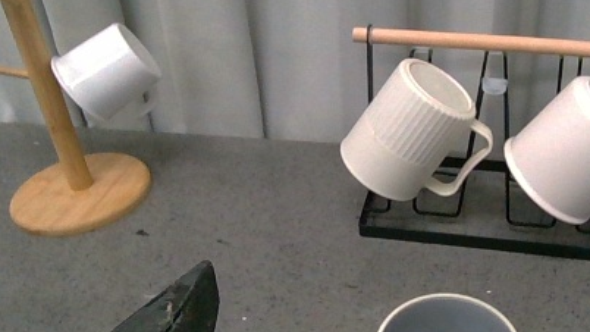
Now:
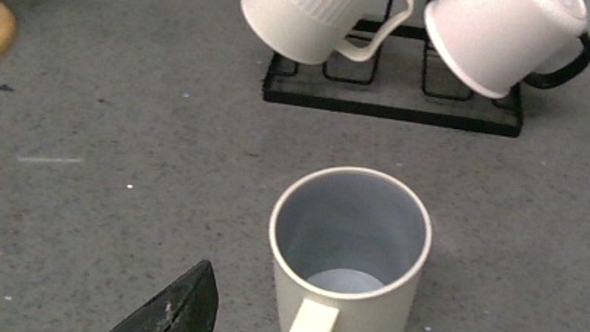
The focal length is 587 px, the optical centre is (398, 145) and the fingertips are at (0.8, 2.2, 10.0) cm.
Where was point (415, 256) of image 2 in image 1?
out of view
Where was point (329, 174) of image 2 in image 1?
[424, 300]
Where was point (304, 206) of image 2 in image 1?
out of view
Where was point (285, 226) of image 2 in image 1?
out of view
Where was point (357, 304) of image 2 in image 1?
out of view
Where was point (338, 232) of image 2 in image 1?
out of view
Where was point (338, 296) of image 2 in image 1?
out of view
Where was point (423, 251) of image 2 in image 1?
out of view
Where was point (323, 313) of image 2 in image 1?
out of view
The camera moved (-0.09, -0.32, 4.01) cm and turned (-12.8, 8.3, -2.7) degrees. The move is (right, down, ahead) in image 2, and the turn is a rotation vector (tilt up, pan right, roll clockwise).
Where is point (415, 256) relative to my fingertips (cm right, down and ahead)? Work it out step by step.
Match in image 1: out of view, so can't triangulate
Depth by eye ~ 31.8 cm
Right of the camera = (x - centre x) * depth / focal length = (415 - 398) * 31.8 / 587 = 0.9 cm
Down from the camera = (y - centre y) * depth / focal length = (256 - 145) * 31.8 / 587 = 6.0 cm
Offset = (right, down, depth) - fingertips = (0.9, 6.0, 31.8) - (0.8, 2.2, 10.0) = (0.1, 3.8, 21.8) cm
Between the fingers? no
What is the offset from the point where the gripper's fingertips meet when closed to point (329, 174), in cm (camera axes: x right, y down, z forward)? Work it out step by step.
Match in image 1: (424, 300)
Lens distortion: small
With the camera's turn undone = (424, 300) rotated by (12.8, -8.3, 2.7) degrees = (335, 165)
Shift in y = 165 - 174 = -9 px, too small to triangulate
Depth by eye ~ 32.0 cm
Right of the camera = (x - centre x) * depth / focal length = (329 - 398) * 32.0 / 587 = -3.8 cm
Down from the camera = (y - centre y) * depth / focal length = (174 - 145) * 32.0 / 587 = 1.6 cm
Offset = (right, down, depth) - fingertips = (-3.8, 1.6, 32.0) - (0.8, 2.2, 10.0) = (-4.6, -0.6, 22.0) cm
Between the fingers? no
